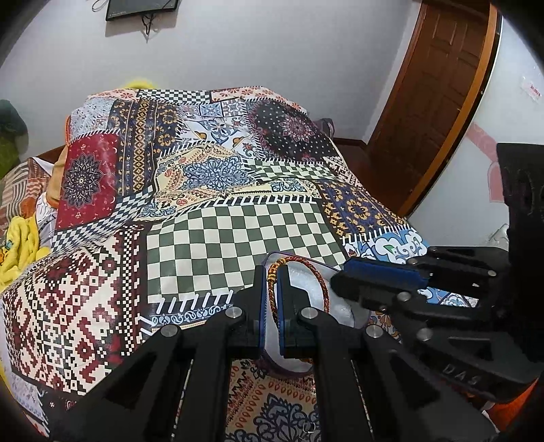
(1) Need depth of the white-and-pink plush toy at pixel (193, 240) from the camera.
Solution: I can't tell, because I don't see any white-and-pink plush toy.
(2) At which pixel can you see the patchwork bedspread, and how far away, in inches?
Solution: (238, 224), 8.4 inches
